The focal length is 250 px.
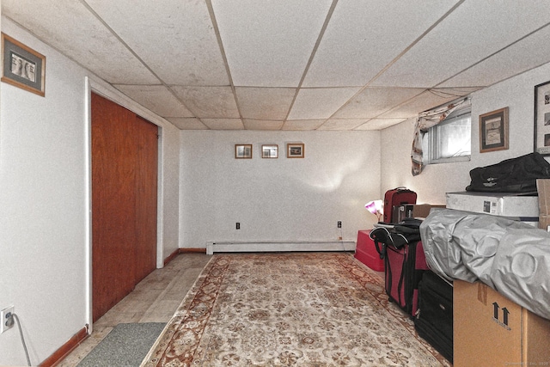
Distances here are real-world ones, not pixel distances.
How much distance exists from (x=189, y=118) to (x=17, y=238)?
2.65 m

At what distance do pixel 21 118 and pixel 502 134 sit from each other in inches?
148

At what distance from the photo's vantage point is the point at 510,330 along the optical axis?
130cm

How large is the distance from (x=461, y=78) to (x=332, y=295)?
2.53 metres

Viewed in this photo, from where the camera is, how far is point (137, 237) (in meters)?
3.18

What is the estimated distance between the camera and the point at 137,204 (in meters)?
3.16

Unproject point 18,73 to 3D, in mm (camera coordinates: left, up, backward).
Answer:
(1583, 679, -1553)

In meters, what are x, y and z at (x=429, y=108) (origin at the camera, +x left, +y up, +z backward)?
(-2.01, 0.98, -3.29)

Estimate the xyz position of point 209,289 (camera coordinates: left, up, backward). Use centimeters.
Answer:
(79, -127, -301)

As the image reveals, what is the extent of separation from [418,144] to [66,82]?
393cm

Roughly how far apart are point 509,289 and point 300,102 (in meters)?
2.49

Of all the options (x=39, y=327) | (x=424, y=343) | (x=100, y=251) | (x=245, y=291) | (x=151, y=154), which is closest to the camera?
(x=39, y=327)

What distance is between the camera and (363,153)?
474 centimetres

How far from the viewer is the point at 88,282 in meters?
2.17

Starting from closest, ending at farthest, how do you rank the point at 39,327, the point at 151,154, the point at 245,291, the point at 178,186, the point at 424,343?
1. the point at 39,327
2. the point at 424,343
3. the point at 245,291
4. the point at 151,154
5. the point at 178,186

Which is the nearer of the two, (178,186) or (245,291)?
(245,291)

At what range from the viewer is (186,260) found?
416cm

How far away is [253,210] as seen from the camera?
185 inches

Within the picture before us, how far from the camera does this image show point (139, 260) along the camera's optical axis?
3.24 m

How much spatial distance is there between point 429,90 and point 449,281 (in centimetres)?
191

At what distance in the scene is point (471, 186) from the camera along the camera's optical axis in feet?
7.63

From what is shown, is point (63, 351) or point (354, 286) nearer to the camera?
point (63, 351)

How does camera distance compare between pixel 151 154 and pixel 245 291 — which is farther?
pixel 151 154
